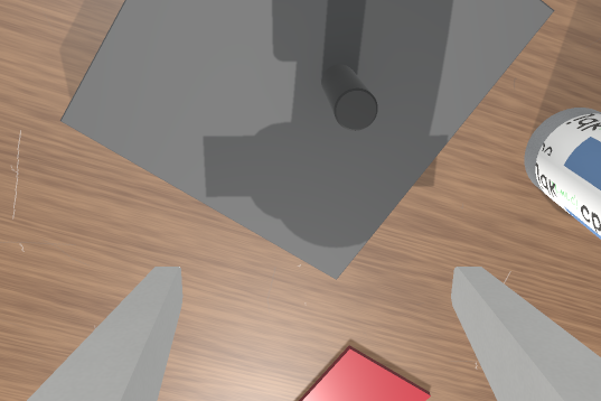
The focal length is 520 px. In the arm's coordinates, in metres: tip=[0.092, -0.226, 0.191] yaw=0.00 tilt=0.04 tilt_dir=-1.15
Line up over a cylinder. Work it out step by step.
Cylinder: at (348, 98)
Where the gripper would land: (290, 109)
Offset right in the image ≈ 0.023 m
Offset up in the image ≈ 0.021 m
Image right, in the arm's axes = (cos(yaw), sin(yaw)) = (cos(0.00), sin(0.00)) = (1.000, 0.000)
Image up, in the arm's axes = (-sin(yaw), cos(yaw)) = (0.000, 1.000)
Move = offset right × image right + offset up × image up = 0.023 × (1.000, 0.000) + 0.021 × (0.000, 1.000) = (0.023, 0.021) m
Target = tip + move = (0.092, -0.226) + (0.023, 0.021) = (0.115, -0.205) m
Length of the move = √(0.023² + 0.021²) = 0.031 m
Already lined up (within 0.02 m)? 0.031 ≥ 0.02, so no
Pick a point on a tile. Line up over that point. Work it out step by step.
Tile: at (358, 395)
Where the gripper would land: (290, 109)
Offset right in the image ≈ 0.053 m
Offset up in the image ≈ -0.225 m
Image right, in the arm's axes = (cos(yaw), sin(yaw)) = (cos(0.00), sin(0.00)) = (1.000, 0.000)
Image up, in the arm's axes = (-sin(yaw), cos(yaw)) = (0.000, 1.000)
Move = offset right × image right + offset up × image up = 0.053 × (1.000, 0.000) + (-0.225) × (0.000, 1.000) = (0.053, -0.225) m
Target = tip + move = (0.092, -0.226) + (0.053, -0.225) = (0.145, -0.451) m
Length of the move = √(0.053² + (-0.225)²) = 0.231 m
Already lined up (within 0.02 m)? 0.231 ≥ 0.02, so no
